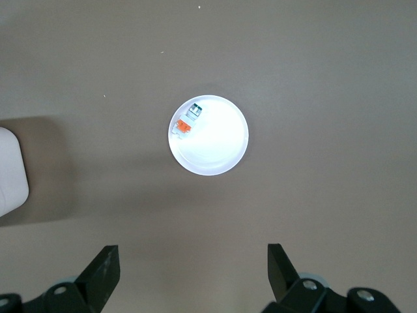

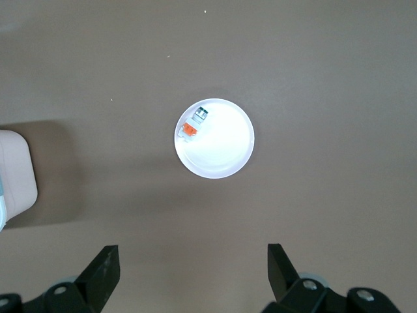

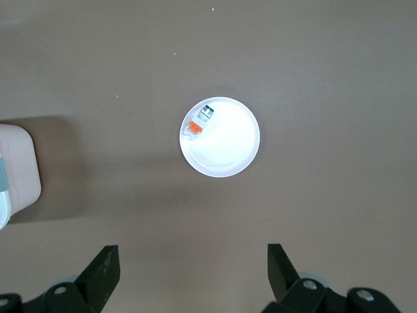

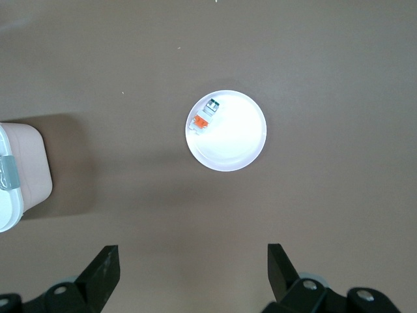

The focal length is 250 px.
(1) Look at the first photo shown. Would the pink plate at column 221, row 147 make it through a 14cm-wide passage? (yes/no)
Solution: No.
